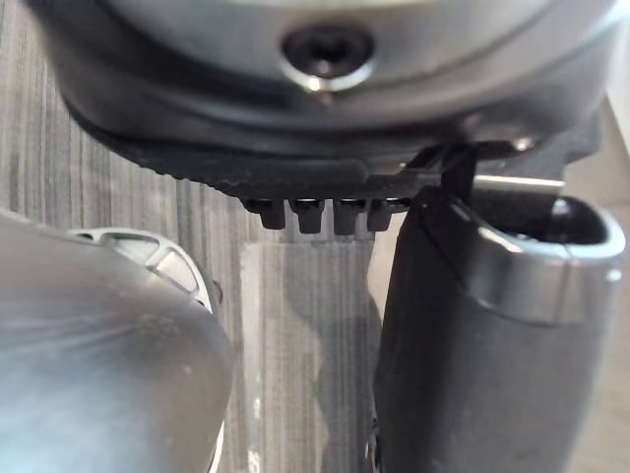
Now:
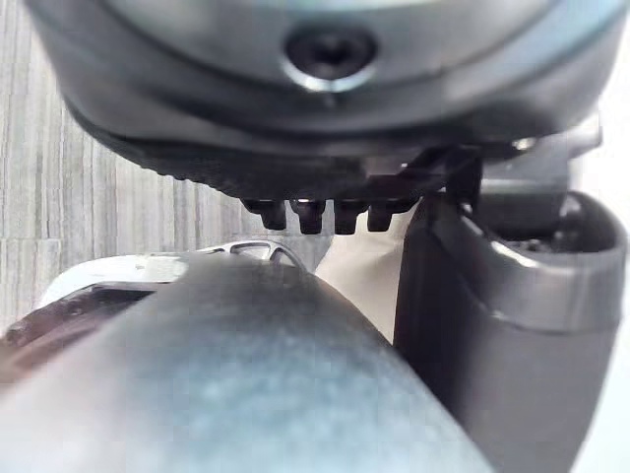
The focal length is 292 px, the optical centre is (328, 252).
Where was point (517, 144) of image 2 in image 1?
moved
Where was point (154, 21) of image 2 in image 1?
moved
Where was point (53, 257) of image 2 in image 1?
hidden
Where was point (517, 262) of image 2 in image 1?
moved
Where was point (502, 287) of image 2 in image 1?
moved
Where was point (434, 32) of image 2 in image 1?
moved
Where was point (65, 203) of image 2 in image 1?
[48, 211]
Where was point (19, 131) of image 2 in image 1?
out of view
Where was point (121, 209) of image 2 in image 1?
[117, 216]
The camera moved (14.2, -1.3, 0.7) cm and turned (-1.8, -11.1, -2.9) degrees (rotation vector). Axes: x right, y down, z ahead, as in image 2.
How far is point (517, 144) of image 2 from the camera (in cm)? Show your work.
Same point in image 1: it moved, so can't triangulate
Estimated depth ≈ 5.3 cm
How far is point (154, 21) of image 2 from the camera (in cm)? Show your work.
Same point in image 1: it moved, so can't triangulate
Estimated depth ≈ 3.9 cm
